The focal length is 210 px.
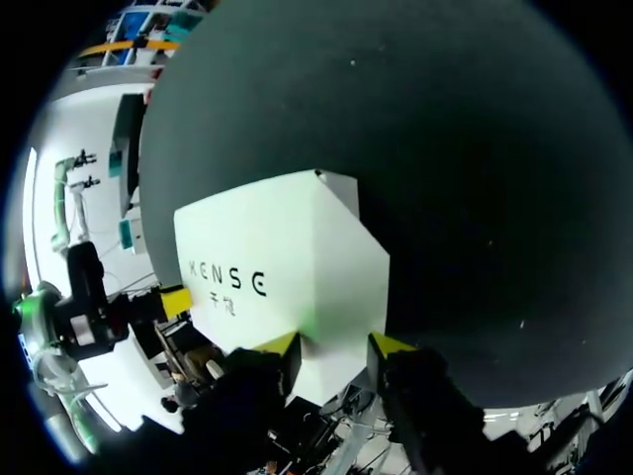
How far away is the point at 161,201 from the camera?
1.021ft

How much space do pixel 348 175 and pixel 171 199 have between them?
1.084 ft

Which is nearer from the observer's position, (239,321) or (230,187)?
(239,321)

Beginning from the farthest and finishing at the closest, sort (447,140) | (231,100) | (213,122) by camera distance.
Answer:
(213,122) > (231,100) > (447,140)

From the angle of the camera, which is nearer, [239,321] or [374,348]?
[374,348]

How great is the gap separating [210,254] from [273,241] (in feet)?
0.266

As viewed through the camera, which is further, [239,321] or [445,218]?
[239,321]

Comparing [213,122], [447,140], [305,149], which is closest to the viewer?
[447,140]

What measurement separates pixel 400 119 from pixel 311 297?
0.112m

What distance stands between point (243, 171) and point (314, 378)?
175 millimetres

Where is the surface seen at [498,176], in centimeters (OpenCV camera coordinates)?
(9.2, -4.2, 7.9)

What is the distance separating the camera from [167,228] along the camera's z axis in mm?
313

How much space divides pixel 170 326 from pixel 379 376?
2598mm

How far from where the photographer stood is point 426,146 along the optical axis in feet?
0.314

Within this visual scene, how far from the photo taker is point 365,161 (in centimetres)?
11.5

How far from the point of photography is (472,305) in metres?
0.104

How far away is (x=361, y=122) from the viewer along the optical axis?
4.27 inches

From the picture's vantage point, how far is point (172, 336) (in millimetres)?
1743

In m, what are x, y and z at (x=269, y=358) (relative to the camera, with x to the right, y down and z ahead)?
(-0.025, 0.043, 0.075)

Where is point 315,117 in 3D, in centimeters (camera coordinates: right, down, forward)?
(-1.1, -9.5, 12.1)

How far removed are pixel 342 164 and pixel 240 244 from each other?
8.2 centimetres

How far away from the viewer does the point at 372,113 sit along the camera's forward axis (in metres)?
0.104

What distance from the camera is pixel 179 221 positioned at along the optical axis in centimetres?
18.4
